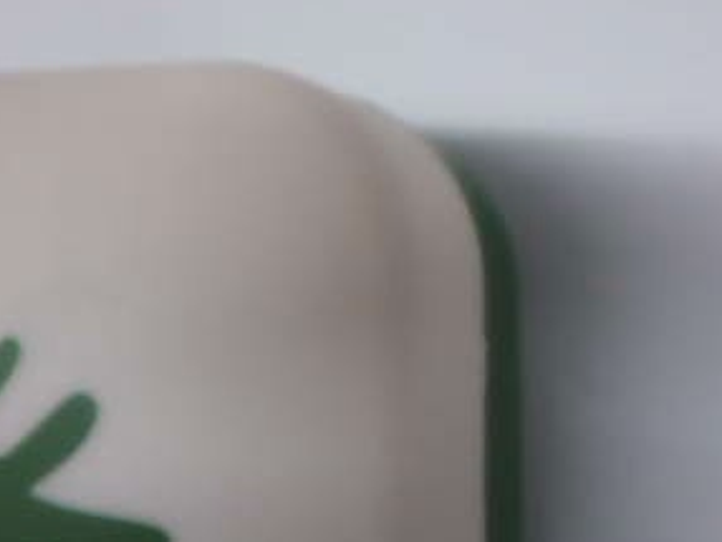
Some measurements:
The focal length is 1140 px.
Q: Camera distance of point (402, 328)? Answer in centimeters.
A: 10.0
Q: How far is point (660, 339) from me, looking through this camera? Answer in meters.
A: 0.137
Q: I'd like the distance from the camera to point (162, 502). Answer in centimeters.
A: 9.5
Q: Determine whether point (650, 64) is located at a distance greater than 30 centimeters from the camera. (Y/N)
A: N
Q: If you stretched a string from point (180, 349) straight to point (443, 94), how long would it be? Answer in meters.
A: 0.068
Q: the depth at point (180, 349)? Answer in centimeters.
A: 9.5
